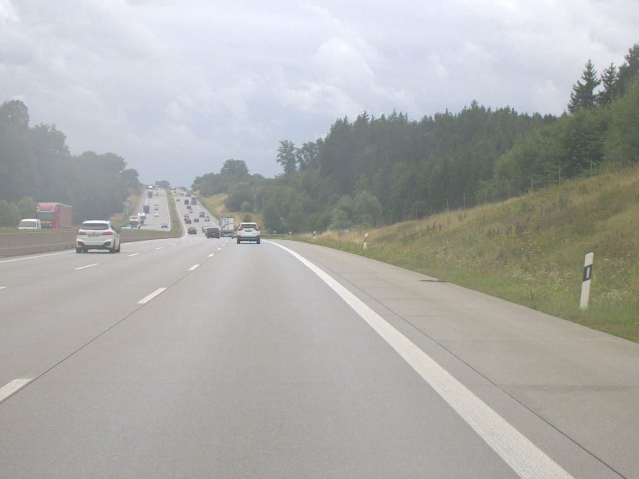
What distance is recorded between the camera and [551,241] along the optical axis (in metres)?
50.5

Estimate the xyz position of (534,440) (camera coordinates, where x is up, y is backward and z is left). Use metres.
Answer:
(-1.41, -10.23, -1.51)

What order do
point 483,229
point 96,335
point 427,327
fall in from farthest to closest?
1. point 483,229
2. point 427,327
3. point 96,335

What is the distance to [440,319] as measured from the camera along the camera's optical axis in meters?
22.4

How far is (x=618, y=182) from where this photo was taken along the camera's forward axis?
65213 millimetres

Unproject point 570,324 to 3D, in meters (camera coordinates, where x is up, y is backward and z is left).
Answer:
(-1.25, -21.54, -3.72)

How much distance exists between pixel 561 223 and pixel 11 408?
47.0 meters

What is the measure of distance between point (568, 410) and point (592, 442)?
5.74 feet

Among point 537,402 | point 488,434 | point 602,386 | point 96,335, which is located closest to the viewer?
point 488,434

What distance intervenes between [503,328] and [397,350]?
3845 mm

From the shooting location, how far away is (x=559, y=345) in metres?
17.9

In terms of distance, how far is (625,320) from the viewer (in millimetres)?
21674

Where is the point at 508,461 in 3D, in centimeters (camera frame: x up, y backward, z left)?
(-140, -923, -120)

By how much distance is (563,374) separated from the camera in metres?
14.6

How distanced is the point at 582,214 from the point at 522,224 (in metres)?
9.08

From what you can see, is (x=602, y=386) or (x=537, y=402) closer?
(x=537, y=402)

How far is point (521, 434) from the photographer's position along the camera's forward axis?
10.5m

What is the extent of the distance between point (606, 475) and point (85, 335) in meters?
10.9

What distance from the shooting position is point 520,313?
940 inches

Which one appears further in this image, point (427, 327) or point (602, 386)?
point (427, 327)

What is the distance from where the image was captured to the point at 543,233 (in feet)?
184

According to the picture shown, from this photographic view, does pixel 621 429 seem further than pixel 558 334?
No

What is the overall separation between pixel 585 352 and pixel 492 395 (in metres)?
4.71
